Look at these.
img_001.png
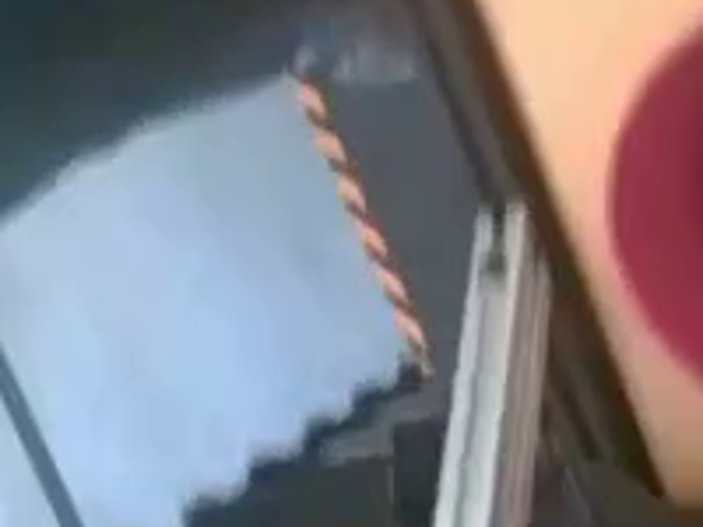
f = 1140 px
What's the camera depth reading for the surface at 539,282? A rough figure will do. 363 mm
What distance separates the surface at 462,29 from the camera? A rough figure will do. 359 mm
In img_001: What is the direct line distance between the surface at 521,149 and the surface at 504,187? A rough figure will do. 13 mm
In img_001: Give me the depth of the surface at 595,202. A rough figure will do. 355 mm
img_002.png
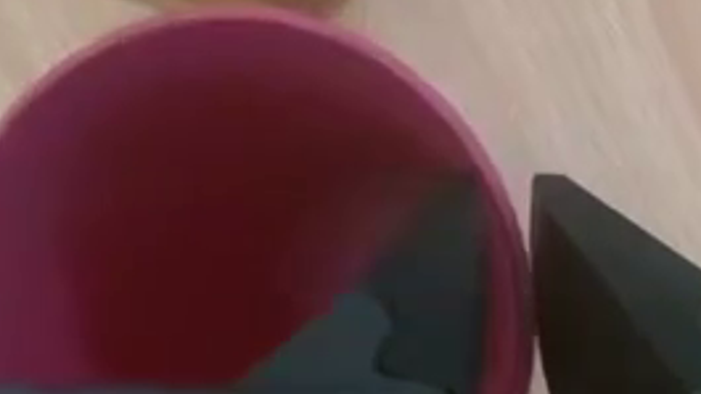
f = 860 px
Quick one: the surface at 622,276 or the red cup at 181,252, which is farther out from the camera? the red cup at 181,252
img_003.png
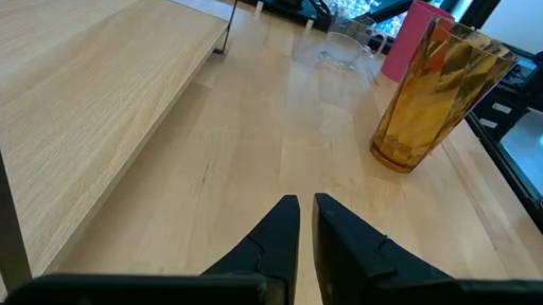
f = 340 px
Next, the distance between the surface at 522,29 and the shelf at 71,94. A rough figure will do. 3354 mm
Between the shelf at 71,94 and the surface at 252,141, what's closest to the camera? the shelf at 71,94
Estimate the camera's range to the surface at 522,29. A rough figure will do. 2664 mm
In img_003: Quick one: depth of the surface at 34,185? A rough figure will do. 191 mm
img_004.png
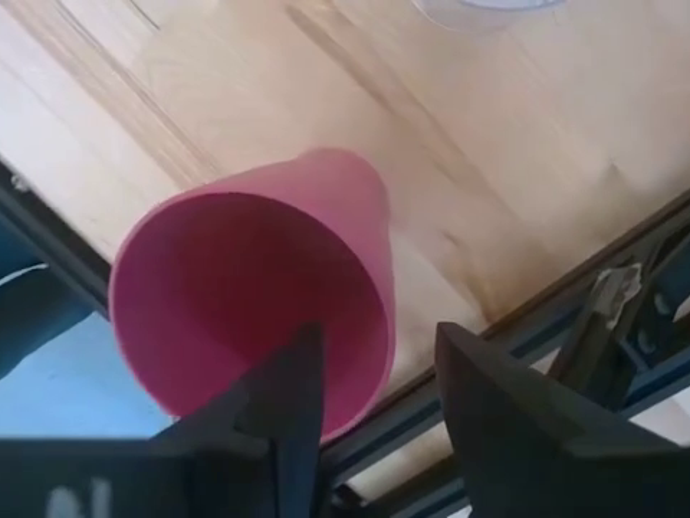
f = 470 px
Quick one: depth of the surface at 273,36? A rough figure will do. 221 mm
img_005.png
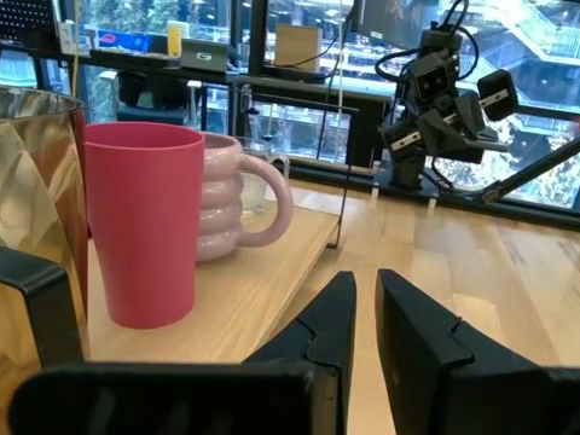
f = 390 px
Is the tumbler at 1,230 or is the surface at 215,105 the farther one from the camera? the surface at 215,105
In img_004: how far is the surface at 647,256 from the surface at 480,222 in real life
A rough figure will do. 74 mm
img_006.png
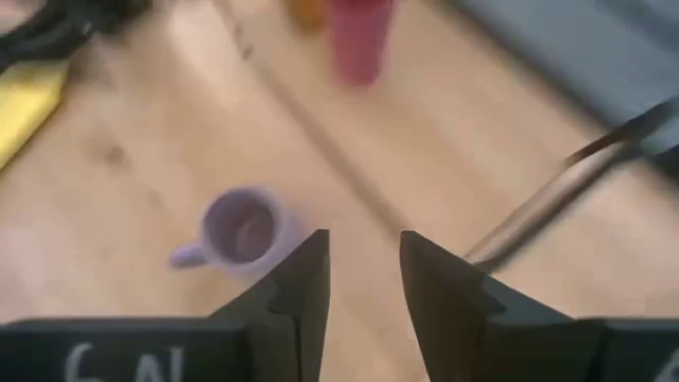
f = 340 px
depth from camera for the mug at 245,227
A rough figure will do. 426 mm
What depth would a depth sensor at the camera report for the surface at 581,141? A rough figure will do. 412 mm
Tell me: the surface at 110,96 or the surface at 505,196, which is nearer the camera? the surface at 505,196
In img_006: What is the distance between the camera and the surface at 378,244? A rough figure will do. 422 mm
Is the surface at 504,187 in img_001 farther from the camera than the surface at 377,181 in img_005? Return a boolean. false
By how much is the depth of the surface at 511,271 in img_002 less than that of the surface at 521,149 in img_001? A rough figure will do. 267 mm
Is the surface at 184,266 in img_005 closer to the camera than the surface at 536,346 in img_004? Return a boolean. false
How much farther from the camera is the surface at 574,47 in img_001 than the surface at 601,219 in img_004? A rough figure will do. 113 mm
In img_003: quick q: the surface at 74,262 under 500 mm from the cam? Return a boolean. true
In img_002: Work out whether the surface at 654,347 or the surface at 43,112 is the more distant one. the surface at 43,112
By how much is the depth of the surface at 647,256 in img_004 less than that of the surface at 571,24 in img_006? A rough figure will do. 261 mm
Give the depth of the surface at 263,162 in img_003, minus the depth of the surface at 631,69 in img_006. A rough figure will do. -95 mm
